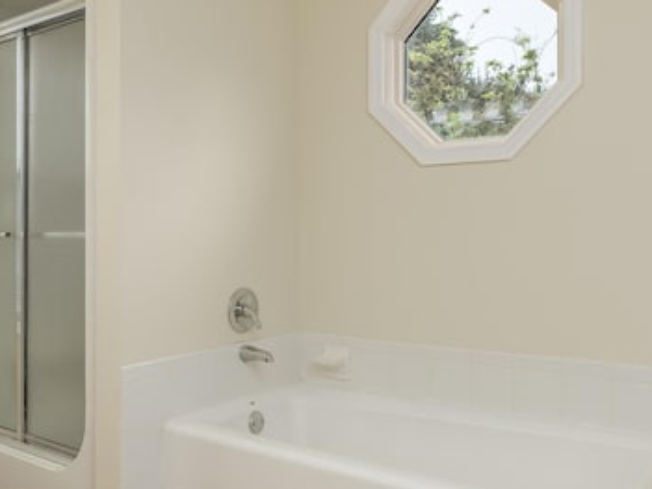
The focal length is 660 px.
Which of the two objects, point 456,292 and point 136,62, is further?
point 456,292

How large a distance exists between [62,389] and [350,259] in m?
1.30

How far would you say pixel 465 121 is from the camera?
263 cm

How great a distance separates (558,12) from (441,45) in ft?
1.48

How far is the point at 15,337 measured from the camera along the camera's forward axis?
2.70 metres

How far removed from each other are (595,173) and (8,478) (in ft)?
8.17

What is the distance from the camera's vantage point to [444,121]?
2.69 metres

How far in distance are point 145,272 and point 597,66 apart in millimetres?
1704

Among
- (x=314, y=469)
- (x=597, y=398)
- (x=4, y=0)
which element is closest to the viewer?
(x=314, y=469)

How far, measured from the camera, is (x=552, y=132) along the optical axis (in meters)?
2.42

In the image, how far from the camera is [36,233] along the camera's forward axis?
2634 mm

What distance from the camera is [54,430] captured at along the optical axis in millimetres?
2568

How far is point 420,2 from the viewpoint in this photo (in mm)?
2715

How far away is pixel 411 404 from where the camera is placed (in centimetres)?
266

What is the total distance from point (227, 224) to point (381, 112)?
0.78 m

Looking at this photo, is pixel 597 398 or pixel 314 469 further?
pixel 597 398

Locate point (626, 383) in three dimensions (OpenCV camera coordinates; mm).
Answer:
(1003, 467, 2311)

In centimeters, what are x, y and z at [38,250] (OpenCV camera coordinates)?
(-118, 2, 263)

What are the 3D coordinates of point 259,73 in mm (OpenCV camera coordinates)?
(-285, -719, 2775)

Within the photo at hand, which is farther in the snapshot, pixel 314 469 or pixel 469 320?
pixel 469 320

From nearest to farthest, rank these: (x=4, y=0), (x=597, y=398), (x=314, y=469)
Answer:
(x=314, y=469), (x=597, y=398), (x=4, y=0)

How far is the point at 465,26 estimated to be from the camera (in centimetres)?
266

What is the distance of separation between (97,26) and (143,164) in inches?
19.7
